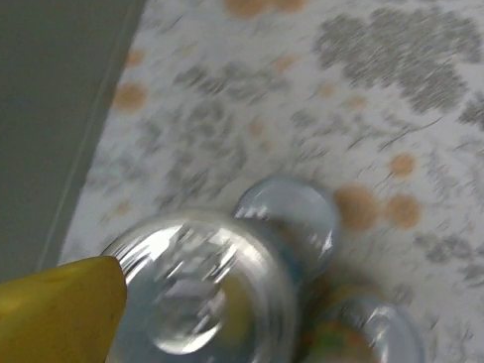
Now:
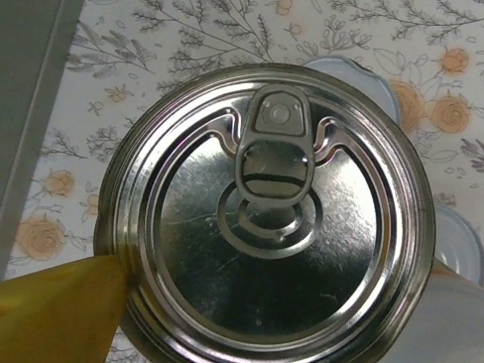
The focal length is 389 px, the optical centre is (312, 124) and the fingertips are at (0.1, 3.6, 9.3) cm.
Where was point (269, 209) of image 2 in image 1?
[180, 316]
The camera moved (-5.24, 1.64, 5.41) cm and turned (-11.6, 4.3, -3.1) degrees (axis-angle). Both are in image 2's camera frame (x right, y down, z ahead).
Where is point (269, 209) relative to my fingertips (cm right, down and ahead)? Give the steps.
Match in image 1: (180, 316)
Lens distortion: small
Corrected for the turn = (180, 316) rotated by (11.6, -4.3, 3.1) degrees = (150, 222)
Parallax in x = 150 - 269 = -119 px
Pixels from centre = 150 - 312 = -162 px
Depth = (focal length · move right - pixels from centre · move ahead) / parallax = (389 · (-5.24) - (-162) · 5.41) / (-119) = (-2038.36 - (-876.42)) / (-119) = -1161.94 / (-119) = 9.8 cm
Right of the camera = (x - centre x) · depth / focal length = (269 - 312) · 9.8 / 389 = -1.1 cm
Down from the camera = (y - centre y) · depth / focal length = (209 - 124) · 9.8 / 389 = 2.1 cm
Offset = (right, down, depth) - fingertips = (-1.1, 2.1, 9.8) - (0.1, 3.6, 9.3) = (-1.2, -1.5, 0.5) cm
Would closing now pinch that exact spot? maybe
